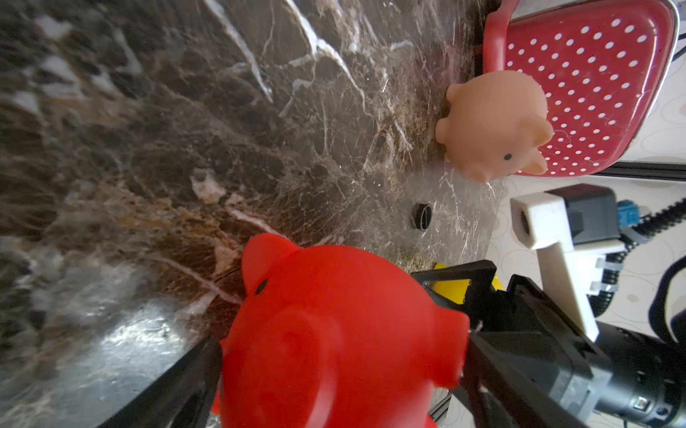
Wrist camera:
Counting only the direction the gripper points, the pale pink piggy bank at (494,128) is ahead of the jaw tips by 0.200m.
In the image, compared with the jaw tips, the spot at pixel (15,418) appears lower.
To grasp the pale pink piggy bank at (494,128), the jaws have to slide right.
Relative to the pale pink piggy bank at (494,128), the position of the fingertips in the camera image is lower.
